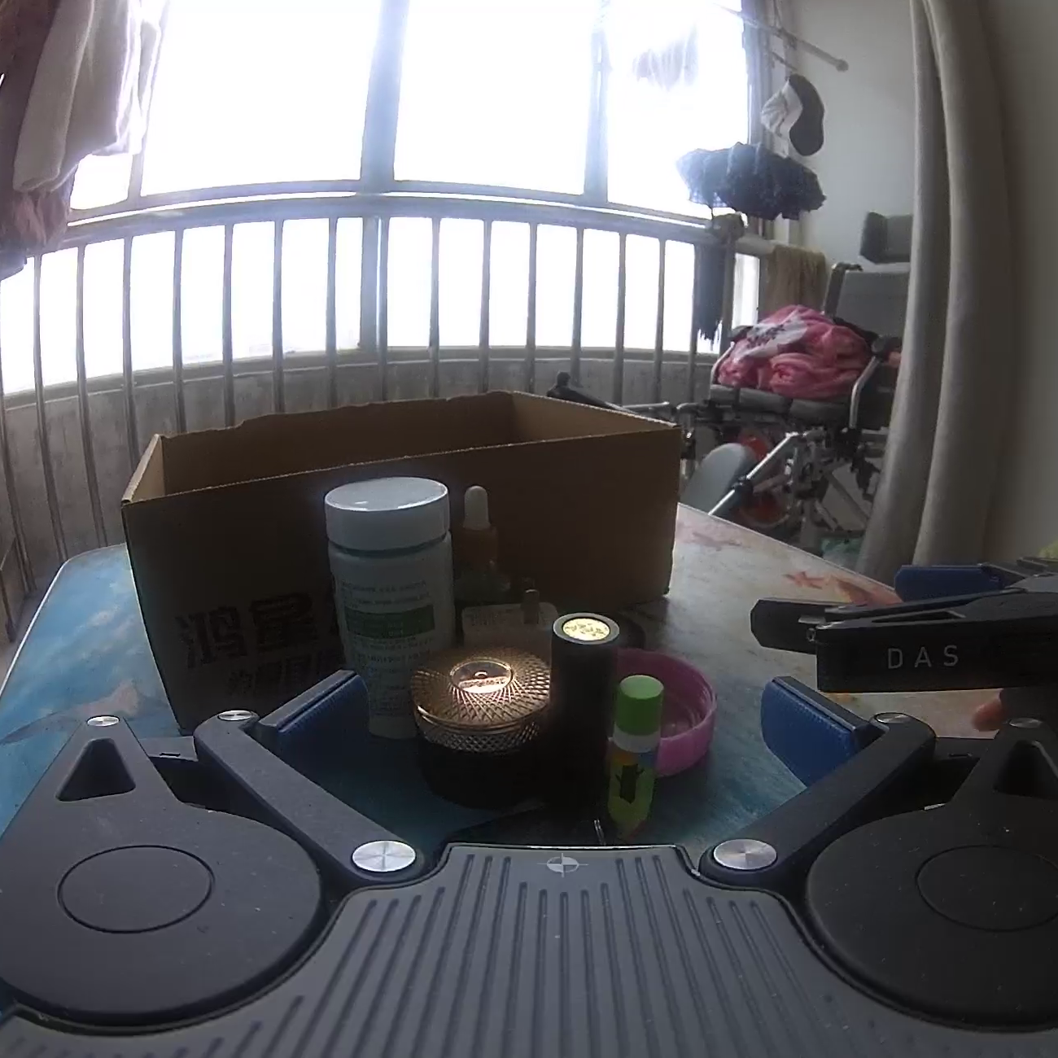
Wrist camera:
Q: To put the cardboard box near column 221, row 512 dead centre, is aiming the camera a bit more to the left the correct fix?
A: Yes
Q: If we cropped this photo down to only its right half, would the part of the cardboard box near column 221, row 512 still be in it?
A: No
